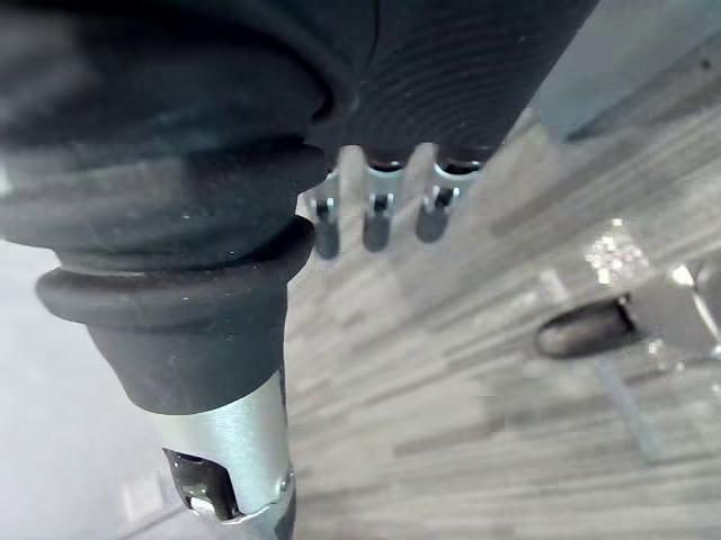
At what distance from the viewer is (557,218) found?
51.1 cm

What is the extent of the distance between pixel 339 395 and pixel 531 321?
50.4 cm

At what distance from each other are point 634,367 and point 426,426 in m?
0.378

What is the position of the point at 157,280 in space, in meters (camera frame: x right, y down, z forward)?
(-0.027, 0.000, 0.047)

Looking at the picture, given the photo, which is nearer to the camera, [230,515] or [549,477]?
[230,515]

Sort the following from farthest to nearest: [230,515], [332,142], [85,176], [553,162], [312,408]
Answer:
[312,408], [553,162], [230,515], [332,142], [85,176]

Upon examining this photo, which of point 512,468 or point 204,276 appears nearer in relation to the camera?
point 204,276

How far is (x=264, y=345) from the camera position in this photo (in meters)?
0.064

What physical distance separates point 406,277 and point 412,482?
44.3 cm

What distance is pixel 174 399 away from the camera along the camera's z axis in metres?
0.062

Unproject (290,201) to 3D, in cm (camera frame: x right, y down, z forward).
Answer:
(-0.9, -1.2, 5.3)

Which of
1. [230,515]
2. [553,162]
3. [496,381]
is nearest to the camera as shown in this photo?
[230,515]

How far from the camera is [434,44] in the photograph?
0.182 ft

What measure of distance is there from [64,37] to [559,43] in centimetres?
7.4

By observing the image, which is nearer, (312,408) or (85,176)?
(85,176)

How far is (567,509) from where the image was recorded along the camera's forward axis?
52.7cm

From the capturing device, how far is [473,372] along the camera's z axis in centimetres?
61.8

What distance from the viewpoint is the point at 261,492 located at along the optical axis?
0.085 m

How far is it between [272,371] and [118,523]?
1044 millimetres

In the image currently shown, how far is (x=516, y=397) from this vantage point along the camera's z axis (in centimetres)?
57.0

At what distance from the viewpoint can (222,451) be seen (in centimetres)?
7.2

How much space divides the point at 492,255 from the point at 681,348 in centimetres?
27.1

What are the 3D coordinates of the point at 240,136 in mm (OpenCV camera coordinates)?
(-14, -18, 42)
